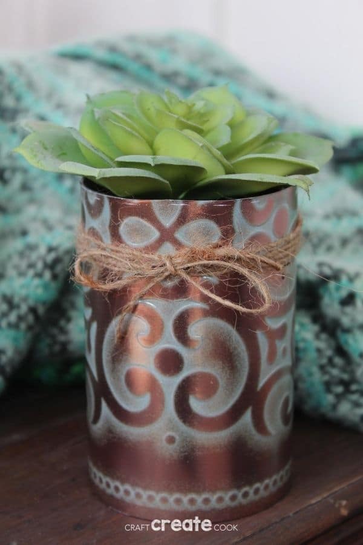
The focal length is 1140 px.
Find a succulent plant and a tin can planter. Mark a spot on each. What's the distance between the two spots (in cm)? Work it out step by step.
Succulent plant: pixel (177, 146), depth ≈ 38.5 cm
Tin can planter: pixel (190, 367), depth ≈ 39.1 cm
Offset across the image ≈ 7.6 cm
Depth offset = 39.1 − 38.5 = 0.6 cm
Straight-line distance = √(offset across the image² + depth offset²) = √(7.6² + 0.6²) = 7.6 cm
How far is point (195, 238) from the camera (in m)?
0.381
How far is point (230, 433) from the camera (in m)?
0.398
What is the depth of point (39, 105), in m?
0.525
